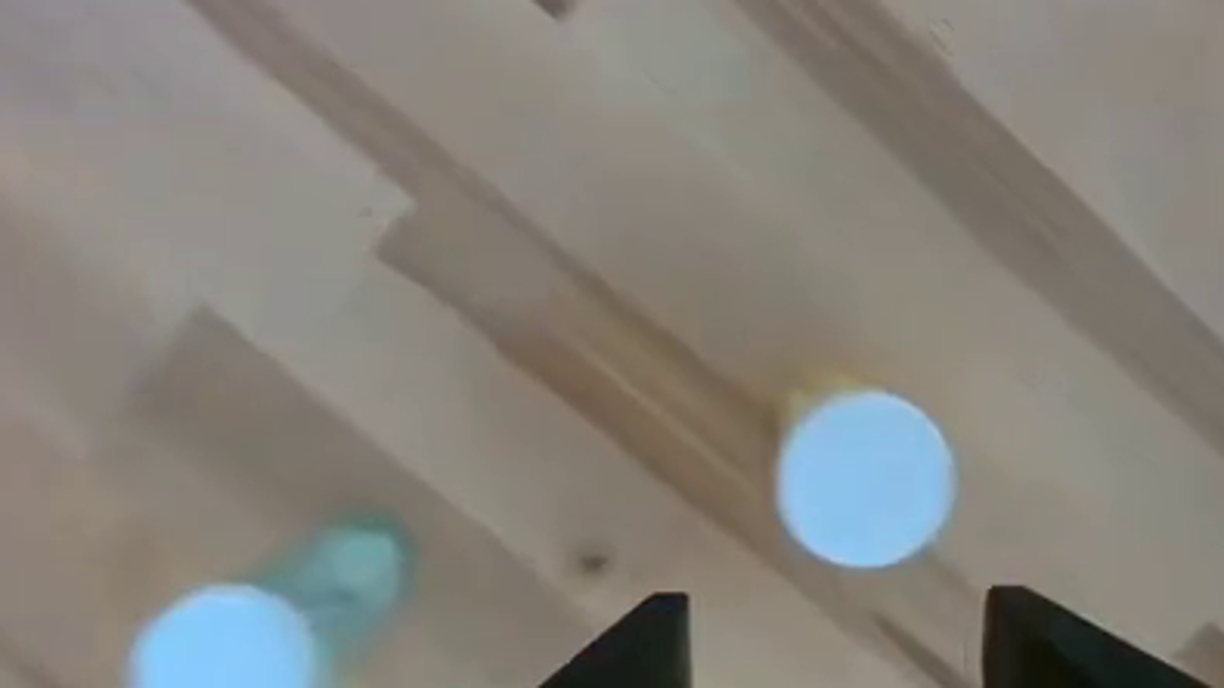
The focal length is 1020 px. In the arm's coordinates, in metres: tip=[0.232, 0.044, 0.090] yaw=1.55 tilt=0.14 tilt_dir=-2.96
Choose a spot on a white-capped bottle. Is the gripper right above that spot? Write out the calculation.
White-capped bottle: at (866, 478)
Going straight down, the gripper lands at: (844, 530)
Offset right in the image ≈ 0.004 m
Offset up in the image ≈ 0.007 m
Image right, in the arm's axes = (cos(yaw), sin(yaw)) = (cos(1.55), sin(1.55)) = (0.021, 1.000)
Image up, in the arm's axes = (-sin(yaw), cos(yaw)) = (-1.000, 0.021)
Move = offset right * image right + offset up * image up = 0.004 * (0.021, 1.000) + 0.007 * (-1.000, 0.021) = (-0.007, 0.004) m
New position = tip + move = (0.232, 0.044) + (-0.007, 0.004) = (0.225, 0.048) m
Length of the move = sqrt((-0.007)^2 + 0.004^2) = 0.008 m
Lined up (within 0.02 m)? 0.008 < 0.02, so yes
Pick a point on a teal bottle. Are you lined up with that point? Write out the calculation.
Teal bottle: at (230, 670)
Going straight down, the gripper lands at: (844, 530)
Offset right in the image ≈ -0.094 m
Offset up in the image ≈ -0.023 m
Image right, in the arm's axes = (cos(yaw), sin(yaw)) = (cos(1.55), sin(1.55)) = (0.021, 1.000)
Image up, in the arm's axes = (-sin(yaw), cos(yaw)) = (-1.000, 0.021)
Move = offset right * image right + offset up * image up = -0.094 * (0.021, 1.000) + (-0.023) * (-1.000, 0.021) = (0.021, -0.094) m
New position = tip + move = (0.232, 0.044) + (0.021, -0.094) = (0.253, -0.050) m
Length of the move = sqrt(0.021^2 + (-0.094)^2) = 0.096 m
Lined up (within 0.02 m)? 0.096 >= 0.02, so no
